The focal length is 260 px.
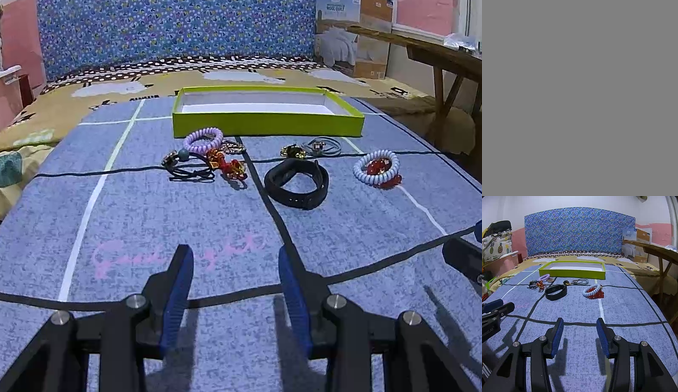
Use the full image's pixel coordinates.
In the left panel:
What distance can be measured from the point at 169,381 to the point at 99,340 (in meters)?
0.06

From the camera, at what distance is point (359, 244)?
186mm

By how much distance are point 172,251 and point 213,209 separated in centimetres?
5.5

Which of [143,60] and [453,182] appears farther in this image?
[143,60]

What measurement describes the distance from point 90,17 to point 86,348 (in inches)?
62.44

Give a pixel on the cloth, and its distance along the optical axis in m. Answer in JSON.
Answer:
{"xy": [174, 214], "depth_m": 0.209}

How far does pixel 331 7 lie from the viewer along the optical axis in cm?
116.8

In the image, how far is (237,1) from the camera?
1201 millimetres

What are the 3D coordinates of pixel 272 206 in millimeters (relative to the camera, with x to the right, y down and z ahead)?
(27, 9, 221)

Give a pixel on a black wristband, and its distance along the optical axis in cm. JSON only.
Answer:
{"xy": [297, 184], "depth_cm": 25.1}

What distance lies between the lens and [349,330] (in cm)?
6.5

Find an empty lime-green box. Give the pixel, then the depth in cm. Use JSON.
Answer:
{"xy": [266, 125], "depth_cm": 33.9}

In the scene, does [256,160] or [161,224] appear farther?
[256,160]

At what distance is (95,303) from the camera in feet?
0.44

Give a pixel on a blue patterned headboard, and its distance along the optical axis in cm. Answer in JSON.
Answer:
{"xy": [191, 1], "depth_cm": 113.6}

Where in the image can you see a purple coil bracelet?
(203, 140)

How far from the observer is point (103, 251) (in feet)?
0.55

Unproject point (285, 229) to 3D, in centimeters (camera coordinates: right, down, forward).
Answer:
(3.4, 2.5, 19.7)

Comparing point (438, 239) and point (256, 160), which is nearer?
point (438, 239)

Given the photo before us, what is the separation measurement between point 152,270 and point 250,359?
0.09 meters

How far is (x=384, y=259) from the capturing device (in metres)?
0.17

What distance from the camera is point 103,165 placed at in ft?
0.89

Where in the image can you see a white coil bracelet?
(376, 167)
